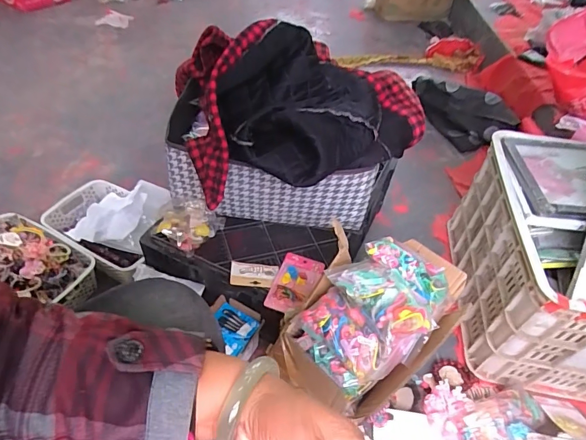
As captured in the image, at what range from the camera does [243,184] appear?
0.759 metres

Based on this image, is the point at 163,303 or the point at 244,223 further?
the point at 244,223

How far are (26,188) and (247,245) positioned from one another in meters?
0.756

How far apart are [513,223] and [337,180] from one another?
36.1cm

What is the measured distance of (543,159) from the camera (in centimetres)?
91.1

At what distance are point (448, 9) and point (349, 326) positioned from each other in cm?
215.1

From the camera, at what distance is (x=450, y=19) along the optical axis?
7.341ft

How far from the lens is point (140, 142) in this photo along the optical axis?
1.372 m

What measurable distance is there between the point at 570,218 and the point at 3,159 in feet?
5.219

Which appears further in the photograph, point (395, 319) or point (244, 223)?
point (244, 223)

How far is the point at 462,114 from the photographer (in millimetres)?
1504

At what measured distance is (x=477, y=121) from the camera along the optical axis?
1491 millimetres

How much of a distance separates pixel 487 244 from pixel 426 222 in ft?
0.909

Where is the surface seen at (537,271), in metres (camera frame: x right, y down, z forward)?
(0.413, 0.089, 0.695)

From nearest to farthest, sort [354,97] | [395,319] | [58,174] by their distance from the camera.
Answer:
1. [395,319]
2. [354,97]
3. [58,174]

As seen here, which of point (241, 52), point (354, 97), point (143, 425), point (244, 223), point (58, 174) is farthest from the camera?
point (58, 174)

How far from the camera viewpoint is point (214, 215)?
32.78 inches

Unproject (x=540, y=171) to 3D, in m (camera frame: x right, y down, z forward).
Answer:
(0.514, -0.100, 0.867)

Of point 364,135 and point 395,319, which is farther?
point 364,135

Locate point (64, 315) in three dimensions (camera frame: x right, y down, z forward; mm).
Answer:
(-176, 73, 297)

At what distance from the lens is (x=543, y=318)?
2.274 ft

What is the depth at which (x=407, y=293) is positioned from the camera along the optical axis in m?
0.596

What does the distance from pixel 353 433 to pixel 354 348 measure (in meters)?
0.316
